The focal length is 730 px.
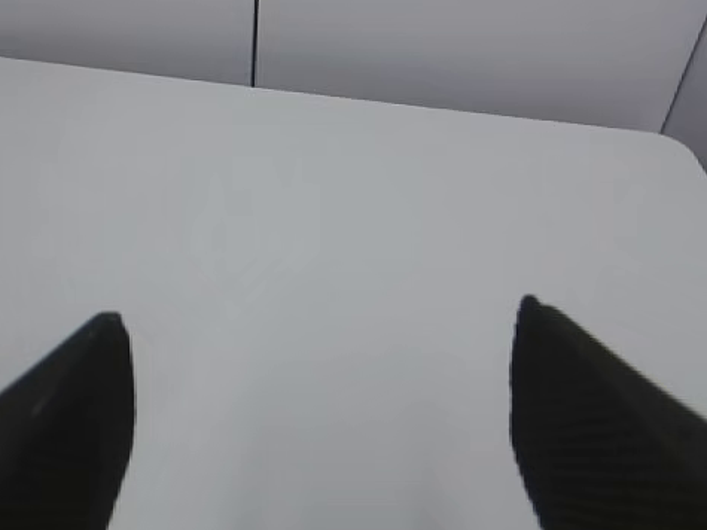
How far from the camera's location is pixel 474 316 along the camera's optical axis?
0.431 meters

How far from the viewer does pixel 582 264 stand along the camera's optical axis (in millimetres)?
479

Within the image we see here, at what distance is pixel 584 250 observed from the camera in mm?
490

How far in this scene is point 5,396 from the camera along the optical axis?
0.091 metres

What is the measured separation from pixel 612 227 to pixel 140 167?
0.331 m

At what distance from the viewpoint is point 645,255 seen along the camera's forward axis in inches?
19.50

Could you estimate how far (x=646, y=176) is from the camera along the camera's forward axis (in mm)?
571

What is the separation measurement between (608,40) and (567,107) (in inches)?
2.71

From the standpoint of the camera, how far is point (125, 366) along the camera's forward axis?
0.114 m

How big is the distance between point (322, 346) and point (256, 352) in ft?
0.117

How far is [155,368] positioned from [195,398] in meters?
0.029

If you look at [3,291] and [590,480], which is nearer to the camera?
[590,480]

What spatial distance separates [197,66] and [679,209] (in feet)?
1.336

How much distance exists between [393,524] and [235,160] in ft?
0.948

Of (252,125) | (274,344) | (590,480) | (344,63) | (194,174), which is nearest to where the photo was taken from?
(590,480)

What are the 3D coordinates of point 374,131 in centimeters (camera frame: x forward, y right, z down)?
(57.4, 1.7, -10.6)

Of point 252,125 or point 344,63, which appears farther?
point 344,63

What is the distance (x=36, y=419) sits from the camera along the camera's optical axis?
0.086 metres

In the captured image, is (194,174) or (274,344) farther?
(194,174)

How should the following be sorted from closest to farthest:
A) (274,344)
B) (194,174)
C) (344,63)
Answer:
(274,344) < (194,174) < (344,63)

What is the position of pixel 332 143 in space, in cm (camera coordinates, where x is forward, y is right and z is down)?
(55.4, -1.6, -9.3)

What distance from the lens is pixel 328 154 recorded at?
54.3 cm

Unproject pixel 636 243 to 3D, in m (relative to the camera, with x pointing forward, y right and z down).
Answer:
(0.504, 0.191, -0.015)
